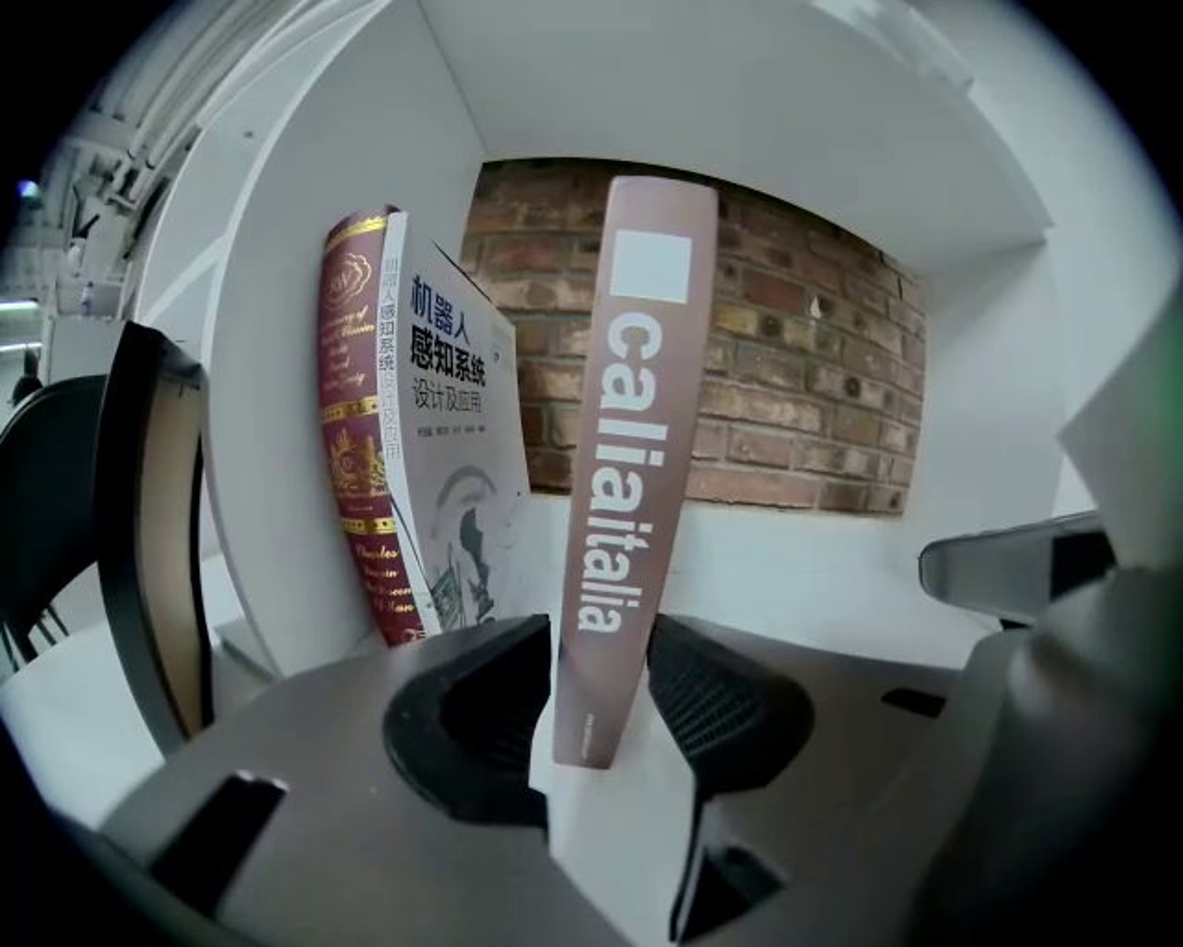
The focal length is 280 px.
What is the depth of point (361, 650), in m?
0.147
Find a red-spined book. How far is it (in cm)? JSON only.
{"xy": [361, 446], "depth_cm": 11.2}
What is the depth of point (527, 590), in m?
0.261
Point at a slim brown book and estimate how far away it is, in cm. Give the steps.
Pixel: (620, 465)
Edges: (576, 467), (686, 481)
Size in pixels = √((686 - 576)² + (481 - 467)²) = 111 px
Real size ≈ 3.0 cm
Distance = focal length · real size / size in pixels = 280 · 3.0 / 111 = 7.6 cm
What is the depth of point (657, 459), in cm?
7.4
